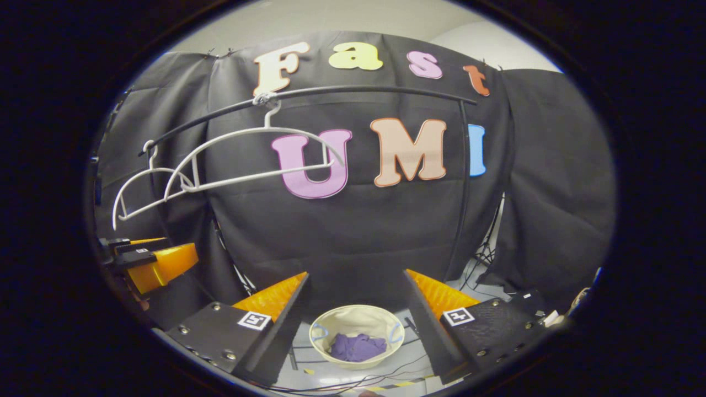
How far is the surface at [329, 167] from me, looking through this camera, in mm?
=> 656 mm
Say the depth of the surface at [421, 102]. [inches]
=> 23.2 in
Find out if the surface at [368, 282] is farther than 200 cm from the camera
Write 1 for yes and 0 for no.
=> 0
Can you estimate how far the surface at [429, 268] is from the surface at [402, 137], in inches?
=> 30.7 in
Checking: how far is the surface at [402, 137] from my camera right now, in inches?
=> 24.0 in
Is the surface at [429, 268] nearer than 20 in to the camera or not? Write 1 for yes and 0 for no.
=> 0
